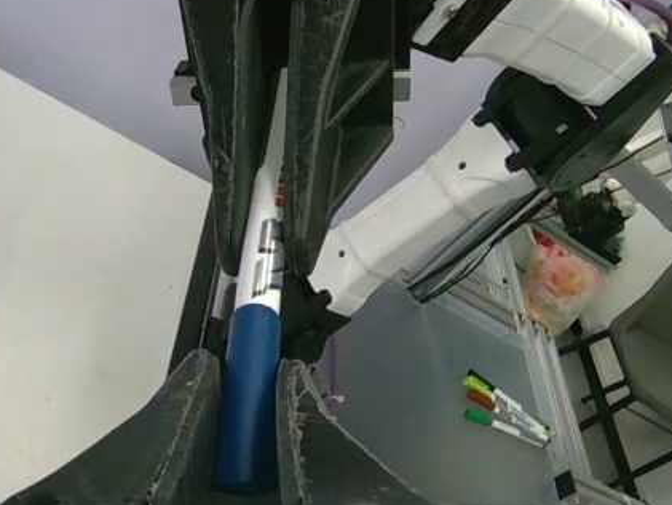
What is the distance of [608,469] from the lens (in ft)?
8.376

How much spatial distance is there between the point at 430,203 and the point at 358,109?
357mm

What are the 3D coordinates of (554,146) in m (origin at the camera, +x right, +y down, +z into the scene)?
(0.157, -0.076, 0.522)

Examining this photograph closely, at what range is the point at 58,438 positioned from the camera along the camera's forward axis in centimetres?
52.5

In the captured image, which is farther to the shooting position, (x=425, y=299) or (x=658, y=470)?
(x=658, y=470)

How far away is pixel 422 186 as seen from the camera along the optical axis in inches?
22.34

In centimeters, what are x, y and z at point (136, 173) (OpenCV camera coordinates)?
(-23.0, -9.1, 78.4)

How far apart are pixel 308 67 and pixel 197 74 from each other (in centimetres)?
3.0

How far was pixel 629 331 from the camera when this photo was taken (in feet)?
7.806

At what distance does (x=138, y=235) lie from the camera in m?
0.721

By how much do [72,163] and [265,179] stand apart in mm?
626

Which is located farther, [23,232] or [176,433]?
[23,232]

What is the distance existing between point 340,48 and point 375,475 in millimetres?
119

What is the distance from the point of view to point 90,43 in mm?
782

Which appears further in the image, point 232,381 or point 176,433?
point 232,381

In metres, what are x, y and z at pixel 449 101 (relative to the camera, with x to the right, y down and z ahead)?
(0.132, -0.177, 0.845)

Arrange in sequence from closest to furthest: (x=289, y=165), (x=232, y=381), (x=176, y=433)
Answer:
(x=176, y=433) < (x=232, y=381) < (x=289, y=165)

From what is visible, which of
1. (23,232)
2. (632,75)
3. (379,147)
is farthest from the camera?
(23,232)

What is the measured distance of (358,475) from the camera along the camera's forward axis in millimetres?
82

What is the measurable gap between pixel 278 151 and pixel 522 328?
989 mm

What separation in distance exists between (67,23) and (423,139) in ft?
1.448

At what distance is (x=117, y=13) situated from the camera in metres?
0.762

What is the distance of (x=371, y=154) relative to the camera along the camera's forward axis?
21.0 centimetres
